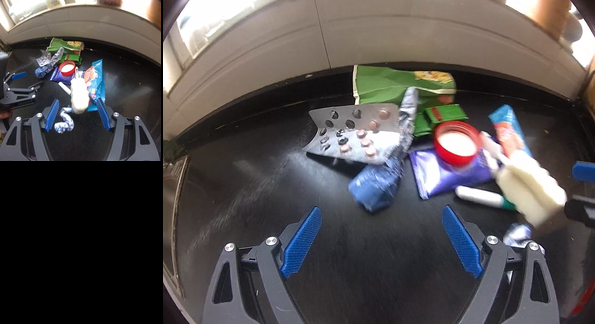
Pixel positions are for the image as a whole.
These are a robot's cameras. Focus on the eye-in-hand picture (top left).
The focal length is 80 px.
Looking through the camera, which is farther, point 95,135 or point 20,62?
point 20,62

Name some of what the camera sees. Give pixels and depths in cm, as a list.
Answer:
- white fluffy brush (79,95): 15.8 cm

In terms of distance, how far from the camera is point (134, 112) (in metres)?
0.173

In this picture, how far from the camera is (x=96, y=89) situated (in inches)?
7.27

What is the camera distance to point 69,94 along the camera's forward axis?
0.701 feet

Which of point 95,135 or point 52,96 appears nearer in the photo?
point 95,135

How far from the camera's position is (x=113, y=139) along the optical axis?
0.043m

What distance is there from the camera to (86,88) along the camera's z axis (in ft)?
0.575

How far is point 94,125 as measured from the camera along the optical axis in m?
0.177

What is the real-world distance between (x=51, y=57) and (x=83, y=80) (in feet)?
0.526

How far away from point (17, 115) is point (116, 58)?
1.494 ft

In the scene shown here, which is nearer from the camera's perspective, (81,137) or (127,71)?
(81,137)

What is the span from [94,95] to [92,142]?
5.36 inches

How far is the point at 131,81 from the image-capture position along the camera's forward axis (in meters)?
0.213

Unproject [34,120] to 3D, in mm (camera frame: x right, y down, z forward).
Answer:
(-47, 42, 60)

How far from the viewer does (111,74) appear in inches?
9.14

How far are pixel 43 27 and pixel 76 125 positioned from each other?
0.410 meters

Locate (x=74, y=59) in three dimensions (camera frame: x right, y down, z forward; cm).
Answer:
(-2.0, -6.7, 24.3)
